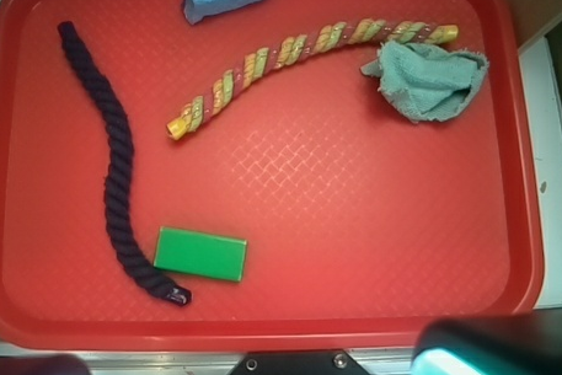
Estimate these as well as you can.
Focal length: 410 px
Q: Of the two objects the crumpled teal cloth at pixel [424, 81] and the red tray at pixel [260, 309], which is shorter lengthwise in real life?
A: The crumpled teal cloth
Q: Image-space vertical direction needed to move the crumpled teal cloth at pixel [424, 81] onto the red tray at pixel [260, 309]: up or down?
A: Down
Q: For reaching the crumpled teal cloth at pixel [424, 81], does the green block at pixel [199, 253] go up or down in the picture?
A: Up
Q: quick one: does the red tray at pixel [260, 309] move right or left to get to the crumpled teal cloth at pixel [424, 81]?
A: Right
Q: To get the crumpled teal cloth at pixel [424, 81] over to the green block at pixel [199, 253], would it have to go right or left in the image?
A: Left
